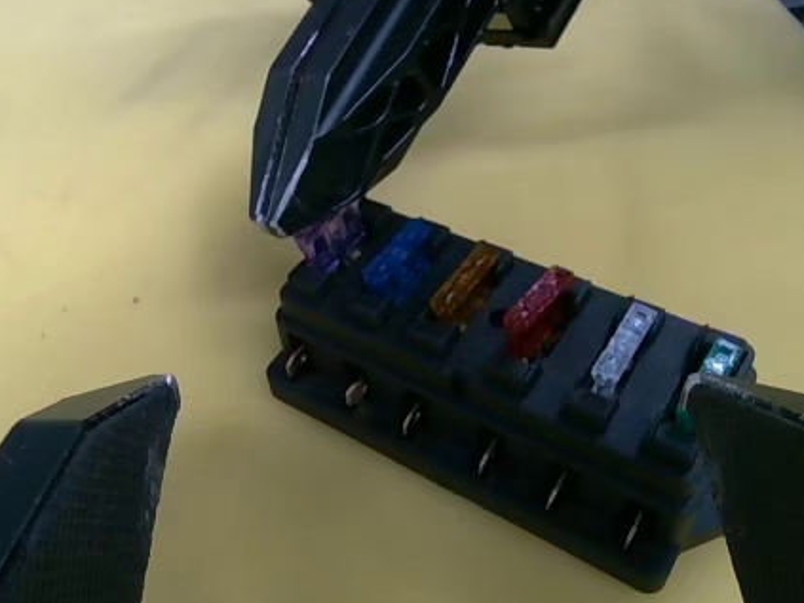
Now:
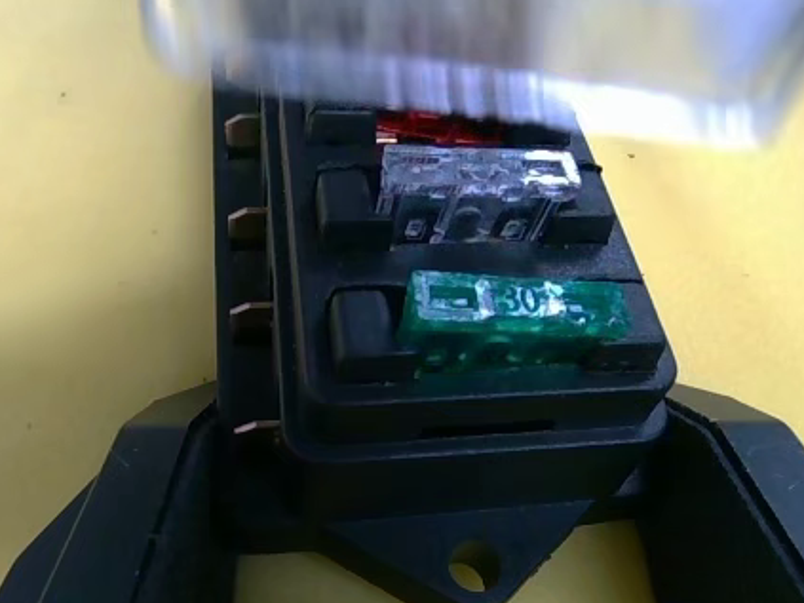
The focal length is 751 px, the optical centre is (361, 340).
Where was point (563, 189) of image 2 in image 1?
moved
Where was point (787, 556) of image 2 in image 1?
on the gripper
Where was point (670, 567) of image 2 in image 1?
on the gripper
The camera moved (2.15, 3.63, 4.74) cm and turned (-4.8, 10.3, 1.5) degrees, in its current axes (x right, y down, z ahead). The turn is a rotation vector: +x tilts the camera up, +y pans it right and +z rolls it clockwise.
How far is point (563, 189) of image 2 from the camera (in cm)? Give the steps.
Match in image 1: it moved, so can't triangulate
Depth ≈ 7.9 cm
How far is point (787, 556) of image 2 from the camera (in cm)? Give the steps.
Match in image 1: it moves with the camera, so can't triangulate
Depth ≈ 6.3 cm
